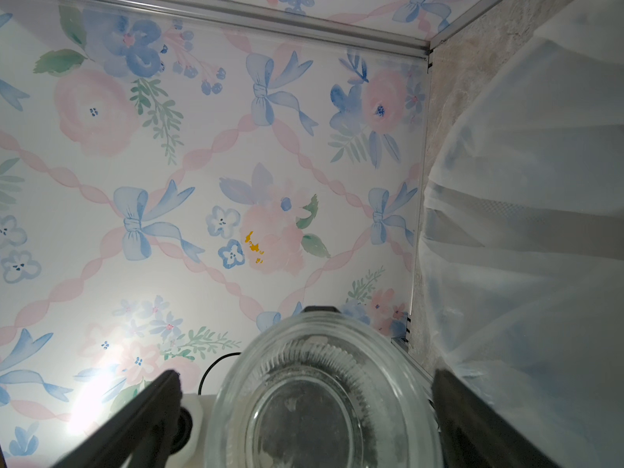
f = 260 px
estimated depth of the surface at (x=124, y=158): 0.53 m
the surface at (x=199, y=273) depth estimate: 0.60 m
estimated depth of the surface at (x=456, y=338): 0.21 m
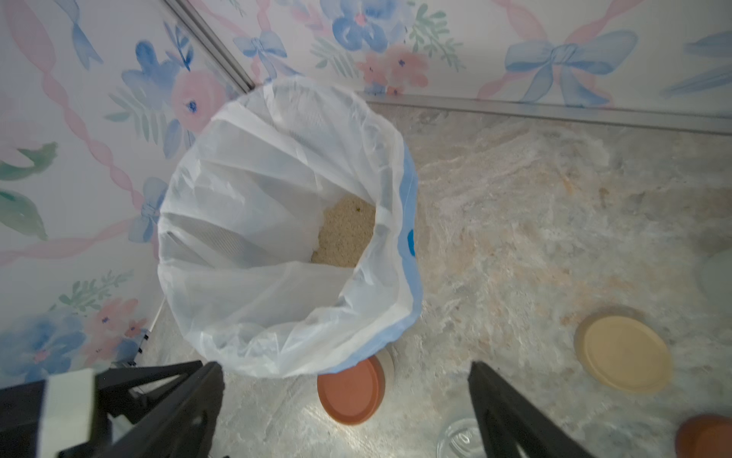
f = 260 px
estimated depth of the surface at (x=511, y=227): 0.40 m
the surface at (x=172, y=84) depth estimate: 0.58 m
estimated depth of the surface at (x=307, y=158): 0.33 m
